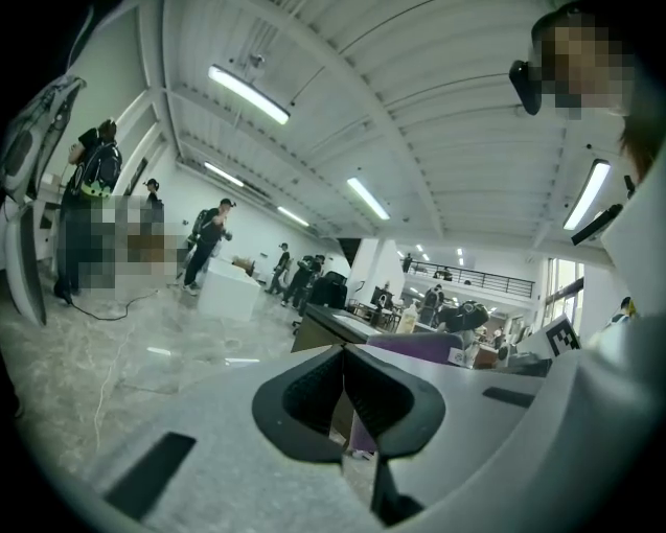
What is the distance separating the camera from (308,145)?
219.7 cm

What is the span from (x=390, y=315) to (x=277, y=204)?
441.4 cm

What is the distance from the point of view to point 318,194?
12.323 feet

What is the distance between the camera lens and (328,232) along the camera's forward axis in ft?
16.695

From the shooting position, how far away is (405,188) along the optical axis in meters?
2.402

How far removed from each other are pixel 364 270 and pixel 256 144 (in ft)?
13.566

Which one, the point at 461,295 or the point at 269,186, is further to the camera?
the point at 461,295

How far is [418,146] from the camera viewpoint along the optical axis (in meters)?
1.526

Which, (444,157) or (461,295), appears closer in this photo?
(444,157)

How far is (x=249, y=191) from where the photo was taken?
4202 millimetres

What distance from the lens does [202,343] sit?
3.844ft

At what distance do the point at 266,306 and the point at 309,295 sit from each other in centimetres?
146.2

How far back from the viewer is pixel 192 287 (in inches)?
85.44

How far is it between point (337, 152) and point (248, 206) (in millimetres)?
3492

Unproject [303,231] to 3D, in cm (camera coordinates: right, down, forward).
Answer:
(-104.4, -124.8, 553.4)

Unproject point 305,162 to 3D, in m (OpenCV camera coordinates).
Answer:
(-0.525, -1.963, 2.665)

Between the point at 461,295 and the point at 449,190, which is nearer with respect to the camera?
the point at 449,190

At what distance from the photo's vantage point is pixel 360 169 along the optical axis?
239.5 cm

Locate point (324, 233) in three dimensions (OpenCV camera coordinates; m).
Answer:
(-0.279, -1.099, 5.211)

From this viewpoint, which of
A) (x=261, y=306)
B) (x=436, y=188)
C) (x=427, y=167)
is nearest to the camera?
(x=427, y=167)

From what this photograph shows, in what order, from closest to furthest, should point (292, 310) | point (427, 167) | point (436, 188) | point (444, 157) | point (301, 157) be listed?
point (444, 157) < point (427, 167) < point (436, 188) < point (301, 157) < point (292, 310)

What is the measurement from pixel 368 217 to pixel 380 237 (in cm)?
63.2

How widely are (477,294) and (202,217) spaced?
7.566 meters
